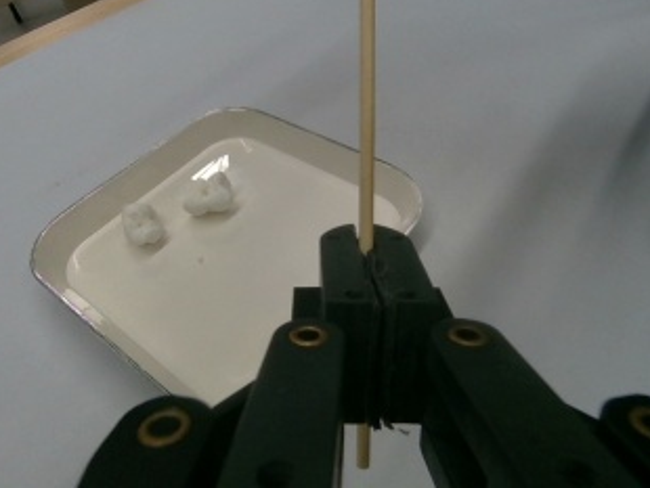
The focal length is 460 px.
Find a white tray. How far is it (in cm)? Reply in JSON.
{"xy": [185, 302], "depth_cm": 20.9}
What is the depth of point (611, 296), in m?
0.198
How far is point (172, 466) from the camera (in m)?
0.051
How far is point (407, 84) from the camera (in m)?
0.317
